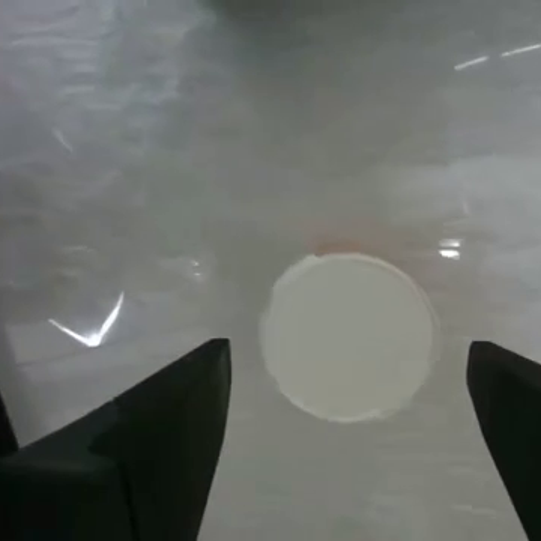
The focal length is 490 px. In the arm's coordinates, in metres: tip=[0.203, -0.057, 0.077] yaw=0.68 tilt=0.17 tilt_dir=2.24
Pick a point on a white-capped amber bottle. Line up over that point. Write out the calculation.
White-capped amber bottle: at (347, 334)
Where the gripper would land: (345, 330)
Error right in the picture: about 0.001 m
Error up in the picture: about -0.001 m
Picture right, in the arm's axes = (cos(yaw), sin(yaw)) = (cos(0.68), sin(0.68)) = (0.778, 0.629)
Picture up, in the arm's axes = (-sin(yaw), cos(yaw)) = (-0.629, 0.778)
Move = error right * picture right + error up * picture up = 0.001 * (0.778, 0.629) + (-0.001) * (-0.629, 0.778) = (0.001, 0.000) m
New position = tip + move = (0.203, -0.057) + (0.001, 0.000) = (0.204, -0.057) m
Distance to move = sqrt(0.001^2 + 0.000^2) = 0.001 m
Lined up before the move (within 0.02 m)? 0.001 < 0.02, so yes
